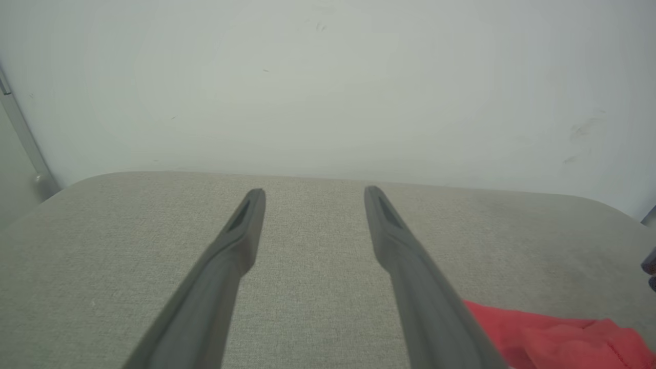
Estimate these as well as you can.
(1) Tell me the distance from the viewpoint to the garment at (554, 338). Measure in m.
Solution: 0.219 m
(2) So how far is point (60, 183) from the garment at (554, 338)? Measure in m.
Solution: 1.037 m
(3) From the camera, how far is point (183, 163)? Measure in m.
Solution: 0.640 m
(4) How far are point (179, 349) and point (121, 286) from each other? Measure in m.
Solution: 0.269 m
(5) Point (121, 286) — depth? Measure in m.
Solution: 0.244 m
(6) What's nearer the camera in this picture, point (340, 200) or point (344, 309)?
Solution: point (344, 309)
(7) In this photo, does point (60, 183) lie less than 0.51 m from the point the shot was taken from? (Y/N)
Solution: N
